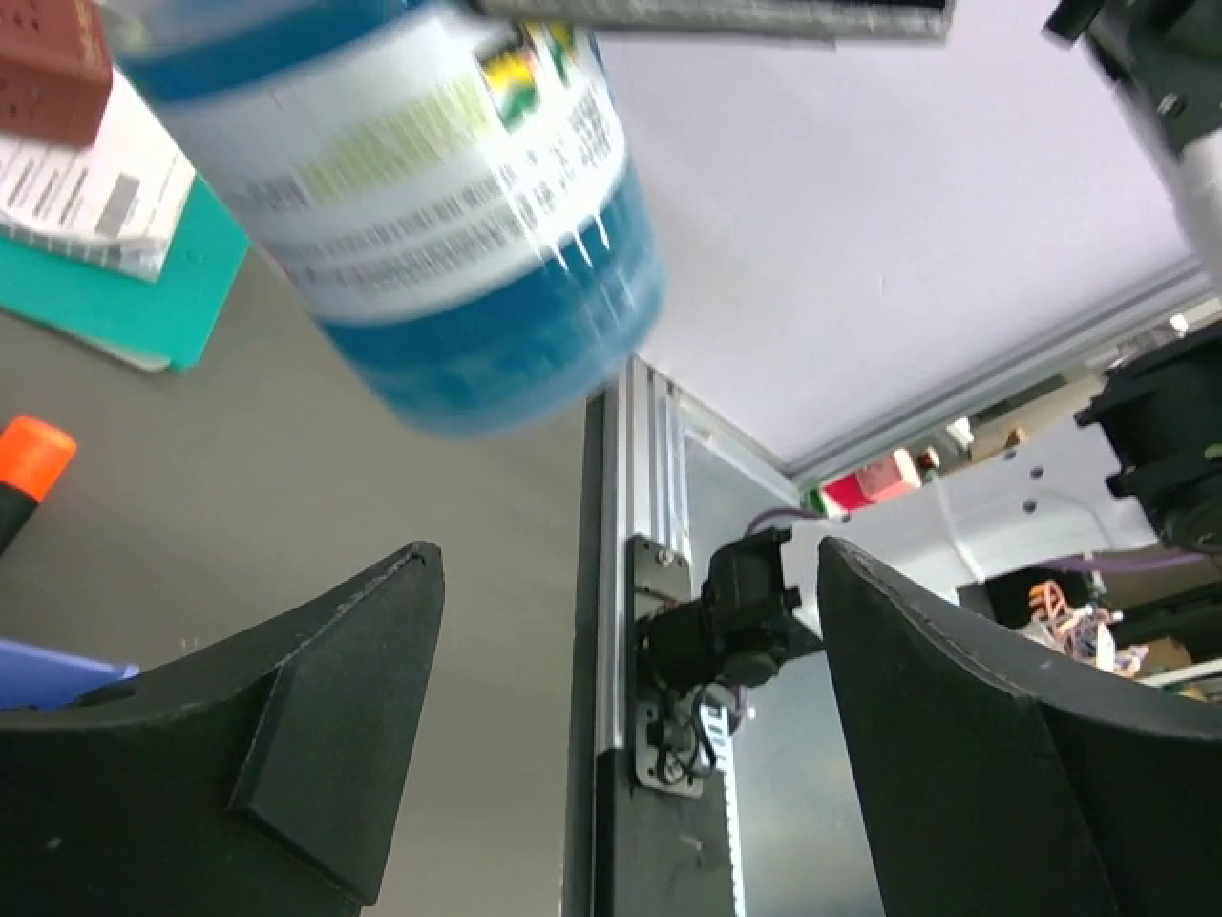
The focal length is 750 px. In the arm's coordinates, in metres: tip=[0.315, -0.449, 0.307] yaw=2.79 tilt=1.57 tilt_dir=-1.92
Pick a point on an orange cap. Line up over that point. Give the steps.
Orange cap: at (35, 449)
Where the gripper would land: (173, 827)
Gap right in the image ≈ -0.115 m
Gap up in the image ≈ 0.126 m
Image right, in the arm's axes = (cos(yaw), sin(yaw)) = (cos(2.79), sin(2.79)) = (-0.939, 0.344)
Image up, in the arm's axes = (-sin(yaw), cos(yaw)) = (-0.344, -0.939)
Move = gap right × image right + gap up × image up = -0.115 × (-0.939, 0.344) + 0.126 × (-0.344, -0.939) = (0.065, -0.158) m
New position = tip + move = (0.315, -0.449) + (0.065, -0.158) = (0.380, -0.607) m
Length of the move = √(0.065² + (-0.158)²) = 0.171 m
Lined up already (within 0.02 m)? 0.171 ≥ 0.02, so no
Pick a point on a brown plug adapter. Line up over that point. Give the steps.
Brown plug adapter: at (58, 75)
Where the gripper would land: (173, 827)
Gap right in the image ≈ -0.189 m
Gap up in the image ≈ 0.286 m
Image right, in the arm's axes = (cos(yaw), sin(yaw)) = (cos(2.79), sin(2.79)) = (-0.939, 0.344)
Image up, in the arm's axes = (-sin(yaw), cos(yaw)) = (-0.344, -0.939)
Move = gap right × image right + gap up × image up = -0.189 × (-0.939, 0.344) + 0.286 × (-0.344, -0.939) = (0.079, -0.334) m
New position = tip + move = (0.315, -0.449) + (0.079, -0.334) = (0.394, -0.783) m
Length of the move = √(0.079² + (-0.334)²) = 0.343 m
Lined up already (within 0.02 m)? 0.343 ≥ 0.02, so no
